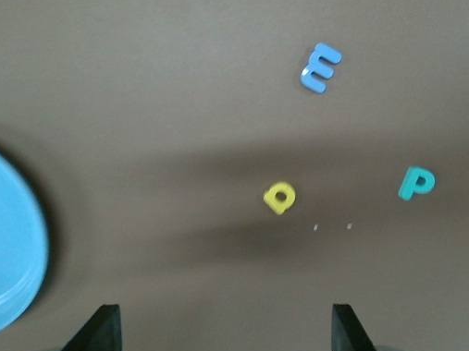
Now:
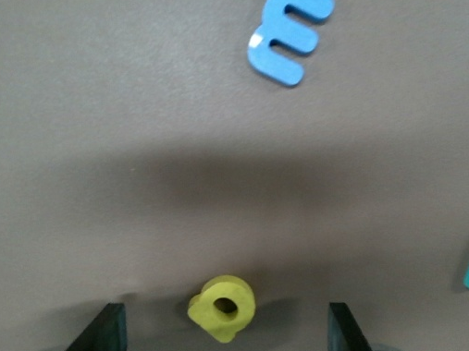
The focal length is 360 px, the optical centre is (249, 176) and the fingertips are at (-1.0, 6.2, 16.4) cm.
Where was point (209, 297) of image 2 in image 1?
[273, 191]
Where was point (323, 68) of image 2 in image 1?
[335, 85]
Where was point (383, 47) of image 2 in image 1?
[364, 76]
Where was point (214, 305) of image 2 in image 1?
[275, 196]
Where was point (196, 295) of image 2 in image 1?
[266, 190]
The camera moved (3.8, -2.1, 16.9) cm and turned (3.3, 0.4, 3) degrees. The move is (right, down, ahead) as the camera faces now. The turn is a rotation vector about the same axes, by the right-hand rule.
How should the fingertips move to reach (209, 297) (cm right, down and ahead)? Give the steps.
In image 1: (273, 191)
Lens distortion: small
Without the rotation = (273, 191) rotated by (-3.3, -0.4, -3) degrees = (272, 211)
Shift in y = 211 - 297 = -86 px
Pixels from centre = 211 - 176 = 35 px
Depth = (focal length * move down - pixels from centre * move ahead) / shift = (360 * (-2.1) - 35 * 16.9) / (-86) = (-756 - 591.5) / (-86) = -1347.5 / (-86) = 15.7 cm
Right of the camera = (x - centre x) * depth / focal length = (209 - 249) * 15.7 / 360 = -1.7 cm
Down from the camera = (y - centre y) * depth / focal length = (297 - 176) * 15.7 / 360 = 5.3 cm
From the fingertips = (right, down, depth) - fingertips = (-1.7, 5.3, 15.7) - (-1.0, 6.2, 16.4) = (-0.7, -0.9, -0.7) cm
Between the fingers? yes
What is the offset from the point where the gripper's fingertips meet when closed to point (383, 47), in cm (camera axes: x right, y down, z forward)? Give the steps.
In image 1: (364, 76)
Lens distortion: small
Without the rotation = (364, 76) rotated by (-3.3, -0.4, -3) degrees = (355, 93)
Shift in y = 93 - 47 = 46 px
Pixels from centre = 93 - 176 = -83 px
Depth = (focal length * move down - pixels from centre * move ahead) / shift = (360 * (-2.1) - (-83) * 16.9) / 46 = (-756 - (-1402.7)) / 46 = 646.7 / 46 = 14.1 cm
Right of the camera = (x - centre x) * depth / focal length = (383 - 249) * 14.1 / 360 = 5.2 cm
Down from the camera = (y - centre y) * depth / focal length = (47 - 176) * 14.1 / 360 = -5.1 cm
From the fingertips = (right, down, depth) - fingertips = (5.2, -5.1, 14.1) - (-1.0, 6.2, 16.4) = (6.2, -11.3, -2.3) cm
Between the fingers? no
